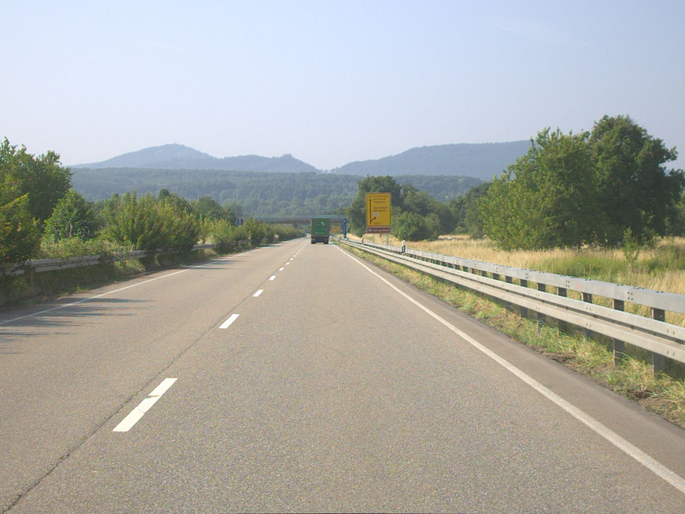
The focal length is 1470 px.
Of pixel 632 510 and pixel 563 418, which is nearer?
pixel 632 510

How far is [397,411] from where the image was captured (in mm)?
12557

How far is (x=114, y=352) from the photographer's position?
18053 mm

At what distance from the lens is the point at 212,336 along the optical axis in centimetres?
2102

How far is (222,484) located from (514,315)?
18.8 m

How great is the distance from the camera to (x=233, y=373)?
15.7 meters

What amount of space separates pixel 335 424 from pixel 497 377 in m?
4.22

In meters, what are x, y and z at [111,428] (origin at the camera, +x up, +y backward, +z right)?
(-1.31, -11.25, -1.77)

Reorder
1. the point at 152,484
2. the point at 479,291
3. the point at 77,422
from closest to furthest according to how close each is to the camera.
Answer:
the point at 152,484 < the point at 77,422 < the point at 479,291

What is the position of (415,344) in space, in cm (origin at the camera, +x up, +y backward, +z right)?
(-117, -1983, 99)

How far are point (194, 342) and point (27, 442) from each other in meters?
9.47

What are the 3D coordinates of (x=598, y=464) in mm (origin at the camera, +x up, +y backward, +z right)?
(-1376, -9838, 1715)

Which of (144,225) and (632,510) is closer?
(632,510)

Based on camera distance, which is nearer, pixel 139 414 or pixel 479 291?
pixel 139 414

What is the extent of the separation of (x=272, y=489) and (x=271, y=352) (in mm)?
9554

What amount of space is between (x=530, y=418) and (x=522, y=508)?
155 inches

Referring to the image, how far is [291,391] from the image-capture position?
1400 centimetres

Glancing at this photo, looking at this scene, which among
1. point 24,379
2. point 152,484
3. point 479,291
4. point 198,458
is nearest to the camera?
point 152,484

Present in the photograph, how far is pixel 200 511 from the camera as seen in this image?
8023 millimetres

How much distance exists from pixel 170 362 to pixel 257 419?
5.04 meters

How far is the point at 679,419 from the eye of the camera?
13173 mm

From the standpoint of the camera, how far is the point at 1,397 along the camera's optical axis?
13187 mm

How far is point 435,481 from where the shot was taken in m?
9.08
